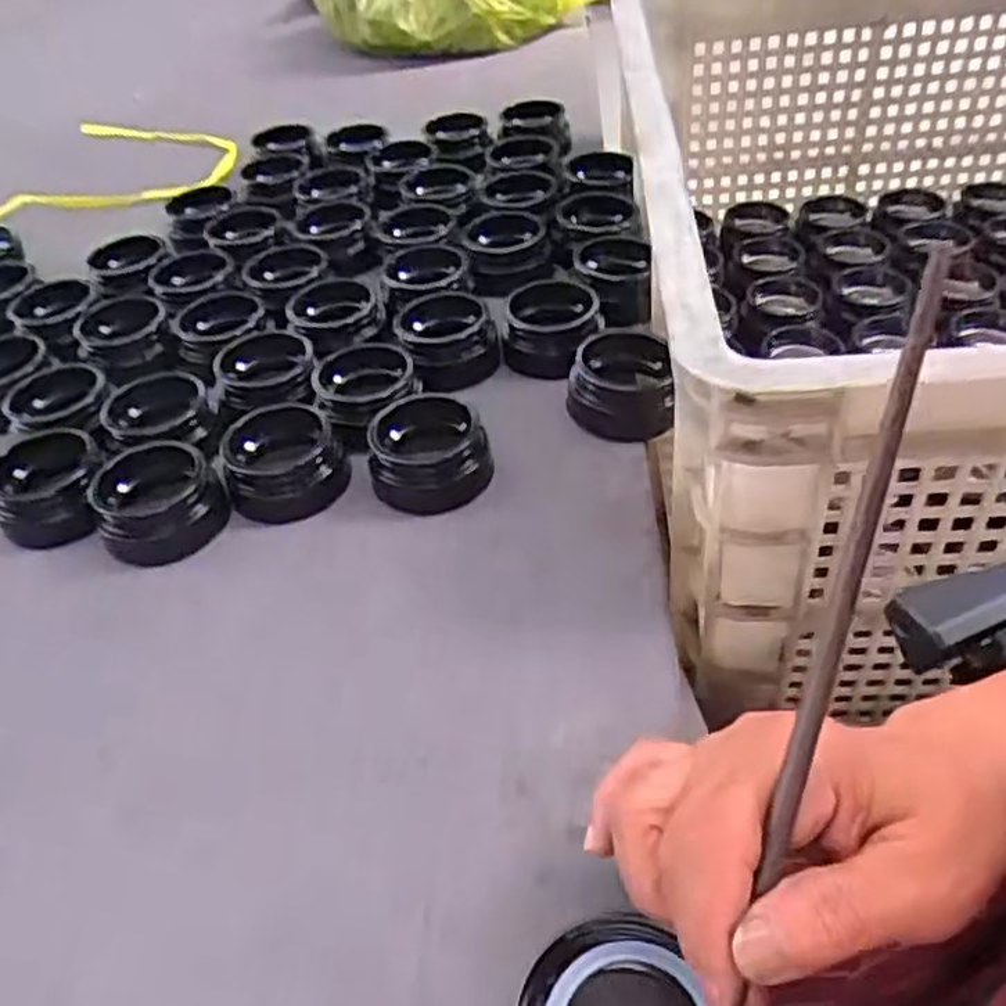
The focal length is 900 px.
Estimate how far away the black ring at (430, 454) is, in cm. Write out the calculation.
Endpoints: (368, 454), (492, 454)
Physical size ≈ 7.0 cm
Size in the image = 492 - 368 = 124 px
Depth = focal length * physical size / size in the image = 900 * 7.0 / 124 = 50.8 cm
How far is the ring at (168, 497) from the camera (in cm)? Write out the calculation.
Endpoints: (98, 532), (217, 477)
Physical size ≈ 7.3 cm
Size in the image = sqrt((217 - 98)^2 + (532 - 477)^2) = 131 px
Depth = focal length * physical size / size in the image = 900 * 7.3 / 131 = 50.2 cm
